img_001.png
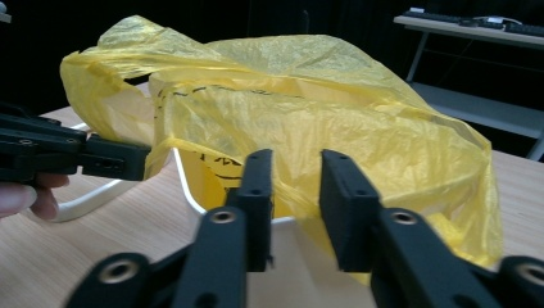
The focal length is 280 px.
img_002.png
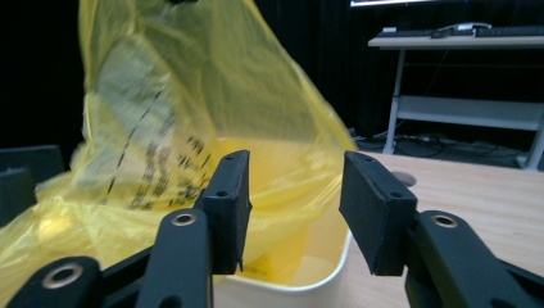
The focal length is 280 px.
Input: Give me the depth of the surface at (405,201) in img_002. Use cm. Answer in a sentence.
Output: Measured from the camera, the surface at (405,201) in img_002 is 7.0 centimeters away.
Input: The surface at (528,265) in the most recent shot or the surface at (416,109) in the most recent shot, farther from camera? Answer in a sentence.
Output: Checking the surface at (528,265) in the most recent shot against the surface at (416,109) in the most recent shot, the farther from the camera turns out to be the surface at (416,109) in the most recent shot.
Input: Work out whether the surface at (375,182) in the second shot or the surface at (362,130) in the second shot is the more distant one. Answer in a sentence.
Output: In terms of distance to the camera, between the surface at (375,182) in the second shot and the surface at (362,130) in the second shot the larger belongs to the surface at (362,130) in the second shot.
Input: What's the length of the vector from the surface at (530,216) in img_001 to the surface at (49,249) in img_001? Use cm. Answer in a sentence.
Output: distance from the surface at (530,216) in img_001 to the surface at (49,249) in img_001 is roughly 51.7 centimeters
